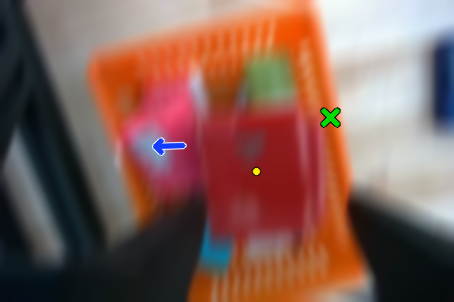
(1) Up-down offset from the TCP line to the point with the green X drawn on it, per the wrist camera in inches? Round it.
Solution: Up by 1 inch
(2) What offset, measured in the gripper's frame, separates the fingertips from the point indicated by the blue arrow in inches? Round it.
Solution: Left by 2 inches; up by 1 inch; forward by 1 inch
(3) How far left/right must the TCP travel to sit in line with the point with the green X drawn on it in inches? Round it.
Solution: Right by 1 inch
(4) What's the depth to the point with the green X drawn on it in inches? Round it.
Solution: Approximately 5 inches
